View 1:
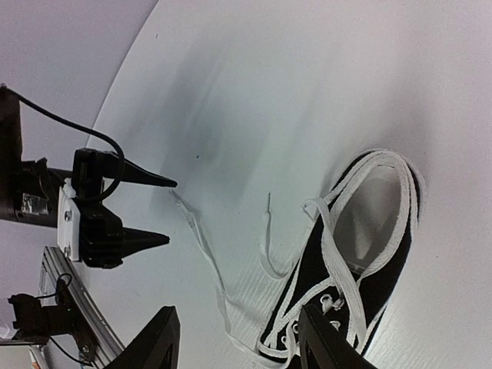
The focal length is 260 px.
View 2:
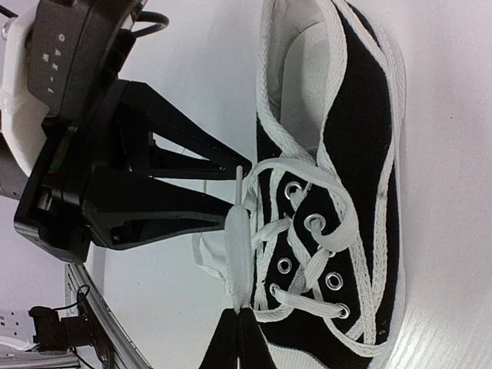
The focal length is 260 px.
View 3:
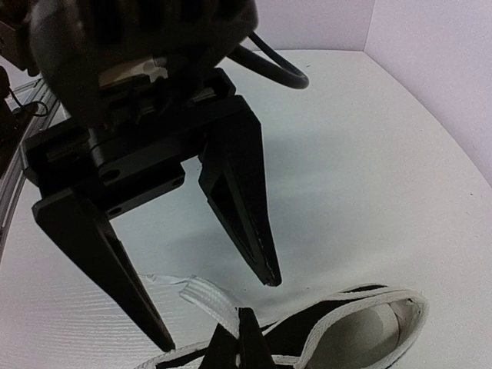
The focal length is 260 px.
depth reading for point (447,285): 21cm
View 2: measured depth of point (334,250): 10cm
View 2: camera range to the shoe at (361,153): 9cm
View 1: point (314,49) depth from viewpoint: 26cm
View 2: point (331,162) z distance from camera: 9cm
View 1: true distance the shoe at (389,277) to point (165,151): 31cm
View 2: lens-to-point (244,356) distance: 6cm
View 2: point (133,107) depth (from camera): 12cm
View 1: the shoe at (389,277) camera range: 14cm
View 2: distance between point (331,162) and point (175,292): 24cm
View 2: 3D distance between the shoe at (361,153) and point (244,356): 8cm
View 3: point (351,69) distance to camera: 49cm
